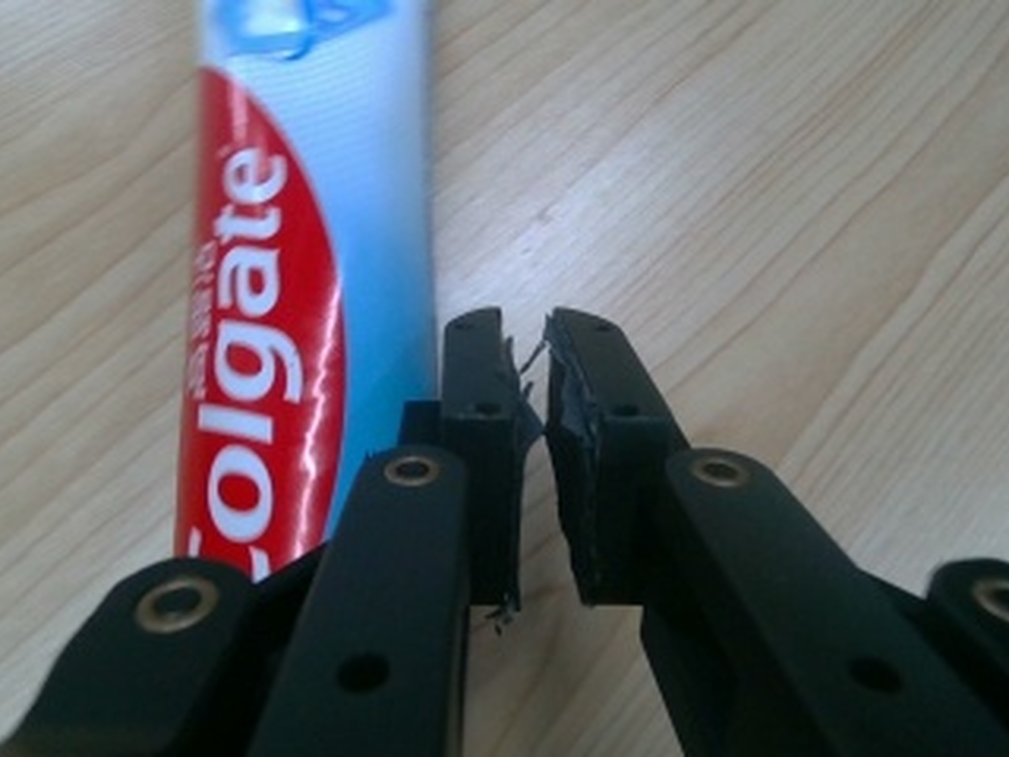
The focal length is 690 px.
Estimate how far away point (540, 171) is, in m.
0.146
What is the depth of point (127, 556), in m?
0.115
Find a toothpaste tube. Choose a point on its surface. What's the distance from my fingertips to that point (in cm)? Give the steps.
Where the fingertips would meet: at (543, 391), depth ≈ 11.2 cm
Toothpaste tube: at (313, 316), depth ≈ 10.1 cm
Ahead = object depth - fingertip depth = 10.1 - 11.2 = -1.1 cm
Right of the fingertips ≈ -3.5 cm
Down from the fingertips ≈ -1.1 cm
Straight-line distance = sqrt(ahead^2 + right^2 + down^2) = sqrt((-1.1)^2 + (-3.5)^2 + (-1.1)^2) = 3.8 cm
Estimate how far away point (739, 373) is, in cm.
13.4
